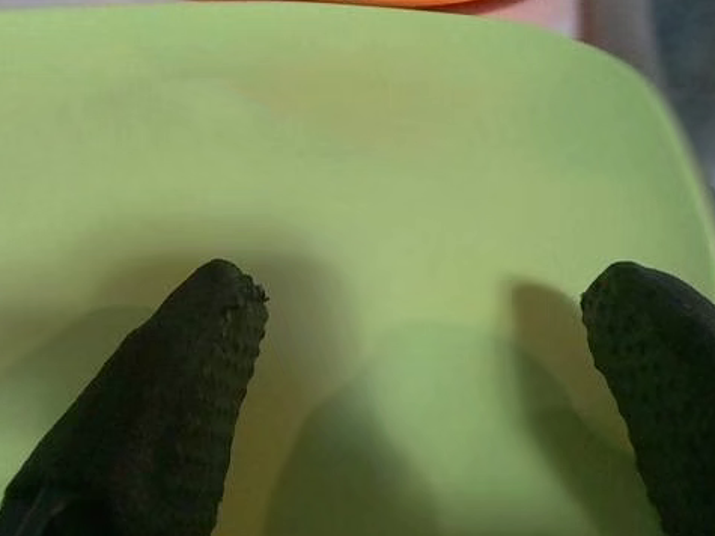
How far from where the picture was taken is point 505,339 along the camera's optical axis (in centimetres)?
11.4

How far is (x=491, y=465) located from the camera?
0.098 m

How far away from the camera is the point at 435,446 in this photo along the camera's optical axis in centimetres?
10.0

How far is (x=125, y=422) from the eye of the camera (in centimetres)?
6.2

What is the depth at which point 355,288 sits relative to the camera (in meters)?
0.124

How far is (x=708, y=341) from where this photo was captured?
0.070m

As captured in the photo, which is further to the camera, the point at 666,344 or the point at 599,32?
the point at 599,32

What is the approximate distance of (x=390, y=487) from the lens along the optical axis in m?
0.095

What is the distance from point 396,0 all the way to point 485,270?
169mm

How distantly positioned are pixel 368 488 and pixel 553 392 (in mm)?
37

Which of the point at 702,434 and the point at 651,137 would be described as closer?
the point at 702,434

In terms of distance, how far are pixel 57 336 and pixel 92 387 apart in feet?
0.188

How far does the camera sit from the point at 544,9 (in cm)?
27.0

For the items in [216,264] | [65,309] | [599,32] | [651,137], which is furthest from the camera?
[599,32]

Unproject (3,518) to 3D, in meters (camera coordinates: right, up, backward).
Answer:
(-0.033, -0.023, -0.057)

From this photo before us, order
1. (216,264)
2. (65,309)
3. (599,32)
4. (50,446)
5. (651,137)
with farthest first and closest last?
(599,32) → (651,137) → (65,309) → (216,264) → (50,446)

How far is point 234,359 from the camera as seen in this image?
8.6cm

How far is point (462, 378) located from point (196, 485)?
0.054 meters

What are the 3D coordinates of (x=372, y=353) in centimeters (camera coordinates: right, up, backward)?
(0.3, -1.6, -11.3)

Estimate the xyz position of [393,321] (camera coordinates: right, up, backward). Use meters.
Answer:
(0.007, -0.010, -0.118)

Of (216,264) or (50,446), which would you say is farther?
(216,264)

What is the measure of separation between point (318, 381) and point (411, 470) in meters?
0.023

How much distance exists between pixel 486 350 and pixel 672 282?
0.122 ft
